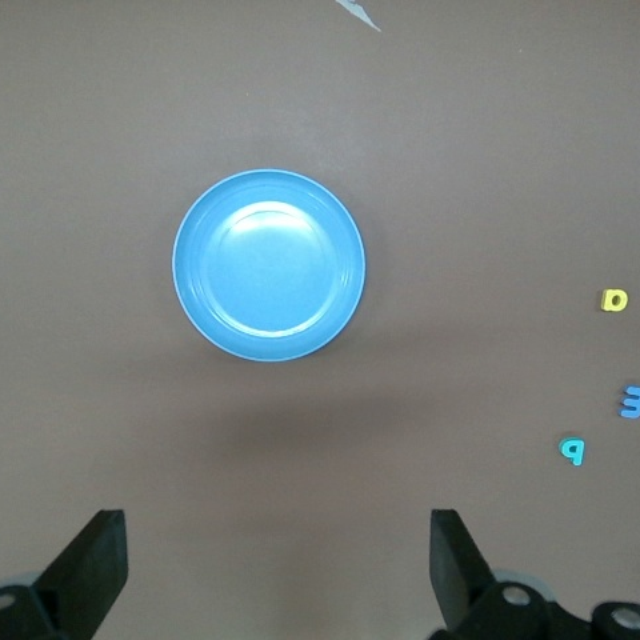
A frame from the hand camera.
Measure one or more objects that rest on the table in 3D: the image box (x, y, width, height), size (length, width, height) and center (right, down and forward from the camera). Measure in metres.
1. blue plate: [172, 169, 193, 192]; [0.193, 0.192, 0.017]; [-0.053, -0.056, 0.545] m

